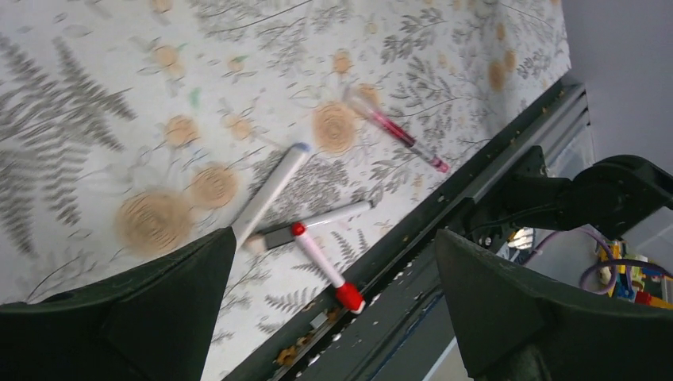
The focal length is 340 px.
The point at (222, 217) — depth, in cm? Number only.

22

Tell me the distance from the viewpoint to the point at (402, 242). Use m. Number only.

0.34

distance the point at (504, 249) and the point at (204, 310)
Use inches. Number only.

16

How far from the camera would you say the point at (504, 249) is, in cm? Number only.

44

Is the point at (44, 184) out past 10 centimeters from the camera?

Yes.

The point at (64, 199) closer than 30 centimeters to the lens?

Yes.

